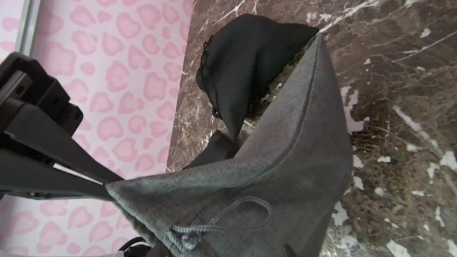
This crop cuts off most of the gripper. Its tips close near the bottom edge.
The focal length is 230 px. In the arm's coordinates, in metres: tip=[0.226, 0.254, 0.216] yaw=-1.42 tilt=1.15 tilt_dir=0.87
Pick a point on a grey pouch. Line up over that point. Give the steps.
Grey pouch: at (224, 212)
Going straight down, the gripper lands at: (410, 227)
Offset right in the picture ≈ -0.038 m
Offset up in the picture ≈ 0.015 m
Picture right, in the arm's axes = (cos(yaw), sin(yaw)) = (cos(-1.42), sin(-1.42)) = (0.150, -0.989)
Picture up, in the arm's axes = (-sin(yaw), cos(yaw)) = (0.989, 0.150)
Move = offset right · picture right + offset up · picture up = -0.038 · (0.150, -0.989) + 0.015 · (0.989, 0.150) = (0.009, 0.040) m
New position = tip + move = (0.226, 0.254) + (0.009, 0.040) = (0.235, 0.294) m
Length of the move = √(0.009² + 0.040²) = 0.041 m
Lined up before moving (within 0.02 m)? 0.041 ≥ 0.02, so no
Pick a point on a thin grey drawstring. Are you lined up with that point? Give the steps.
Thin grey drawstring: at (186, 238)
Going straight down, the gripper lands at: (410, 227)
Offset right in the picture ≈ -0.045 m
Offset up in the picture ≈ 0.001 m
Picture right, in the arm's axes = (cos(yaw), sin(yaw)) = (cos(-1.42), sin(-1.42)) = (0.150, -0.989)
Picture up, in the arm's axes = (-sin(yaw), cos(yaw)) = (0.989, 0.150)
Move = offset right · picture right + offset up · picture up = -0.045 · (0.150, -0.989) + 0.001 · (0.989, 0.150) = (-0.006, 0.045) m
New position = tip + move = (0.226, 0.254) + (-0.006, 0.045) = (0.220, 0.299) m
Length of the move = √((-0.006)² + 0.045²) = 0.045 m
Lined up (within 0.02 m)? 0.045 ≥ 0.02, so no
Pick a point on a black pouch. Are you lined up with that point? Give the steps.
Black pouch: at (253, 46)
Going straight down, the gripper lands at: (410, 227)
Offset right in the picture ≈ -0.112 m
Offset up in the picture ≈ 0.213 m
Picture right, in the arm's axes = (cos(yaw), sin(yaw)) = (cos(-1.42), sin(-1.42)) = (0.150, -0.989)
Picture up, in the arm's axes = (-sin(yaw), cos(yaw)) = (0.989, 0.150)
Move = offset right · picture right + offset up · picture up = -0.112 · (0.150, -0.989) + 0.213 · (0.989, 0.150) = (0.194, 0.143) m
New position = tip + move = (0.226, 0.254) + (0.194, 0.143) = (0.420, 0.397) m
Length of the move = √(0.194² + 0.143²) = 0.241 m
Lined up (within 0.02 m)? 0.241 ≥ 0.02, so no
